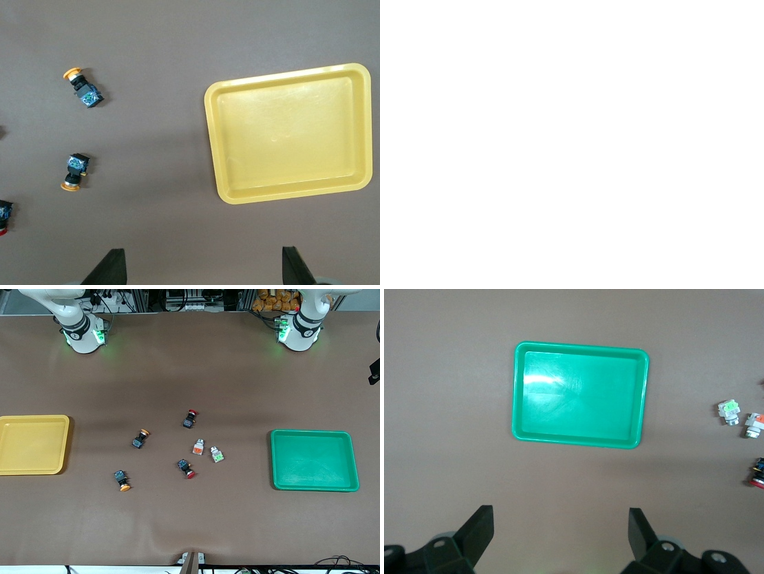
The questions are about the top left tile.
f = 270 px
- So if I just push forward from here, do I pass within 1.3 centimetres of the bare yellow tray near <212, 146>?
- No
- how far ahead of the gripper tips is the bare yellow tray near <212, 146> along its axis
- 405 millimetres
